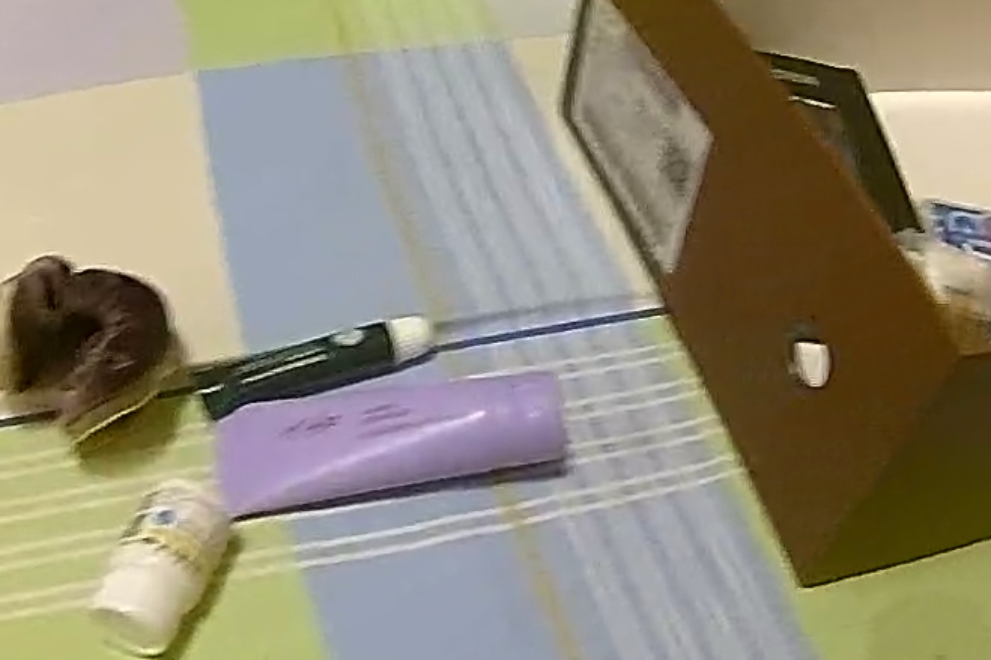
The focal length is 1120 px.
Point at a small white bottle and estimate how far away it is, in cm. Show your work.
Pixel: (164, 566)
Edge pixels: (116, 641), (213, 488)
Size in pixels = √((213 - 116)² + (641 - 488)²) = 181 px
Real size ≈ 5.2 cm
Depth = focal length × real size / size in pixels = 1120 × 5.2 / 181 = 32.2 cm
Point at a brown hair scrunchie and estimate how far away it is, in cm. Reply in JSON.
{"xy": [81, 340], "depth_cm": 35.1}
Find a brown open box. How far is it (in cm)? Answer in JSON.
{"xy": [894, 408], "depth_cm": 27.9}
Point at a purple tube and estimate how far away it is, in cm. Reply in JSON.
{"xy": [397, 441], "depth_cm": 34.7}
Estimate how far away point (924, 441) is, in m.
0.279
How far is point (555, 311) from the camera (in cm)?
40.6
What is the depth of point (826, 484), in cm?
31.8
